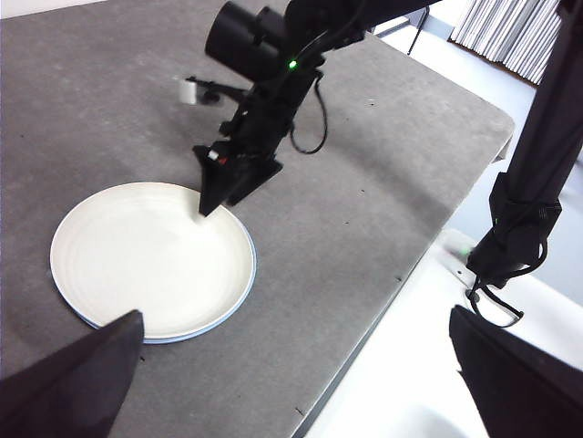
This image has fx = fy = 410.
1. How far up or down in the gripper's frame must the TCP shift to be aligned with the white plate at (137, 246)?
It's 12.6 centimetres down in the gripper's frame.
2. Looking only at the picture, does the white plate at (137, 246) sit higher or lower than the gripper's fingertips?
In the picture, the white plate at (137, 246) appears higher than the gripper's fingertips.
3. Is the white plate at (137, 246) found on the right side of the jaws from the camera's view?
No
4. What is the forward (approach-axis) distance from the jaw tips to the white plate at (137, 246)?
That'd be 33.2 centimetres.
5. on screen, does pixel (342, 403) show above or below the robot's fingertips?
Pixel (342, 403) appears below the robot's fingertips in the frame.
